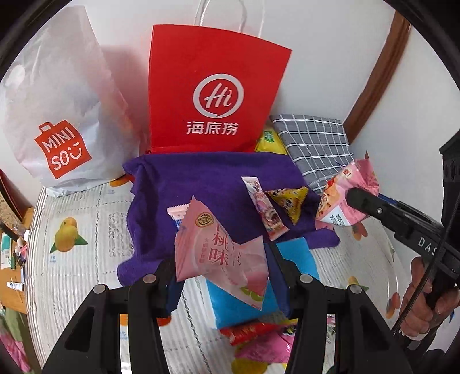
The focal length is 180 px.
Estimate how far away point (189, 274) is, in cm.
8.3
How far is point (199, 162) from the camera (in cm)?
34.1
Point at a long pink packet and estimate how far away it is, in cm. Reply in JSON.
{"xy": [264, 210], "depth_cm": 29.7}
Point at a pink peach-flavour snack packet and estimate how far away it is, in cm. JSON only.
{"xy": [221, 253], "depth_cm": 9.5}
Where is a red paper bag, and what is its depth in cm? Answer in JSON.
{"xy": [212, 92], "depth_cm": 24.2}
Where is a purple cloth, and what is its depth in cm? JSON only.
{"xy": [201, 178], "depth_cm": 33.6}
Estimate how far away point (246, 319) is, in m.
0.158
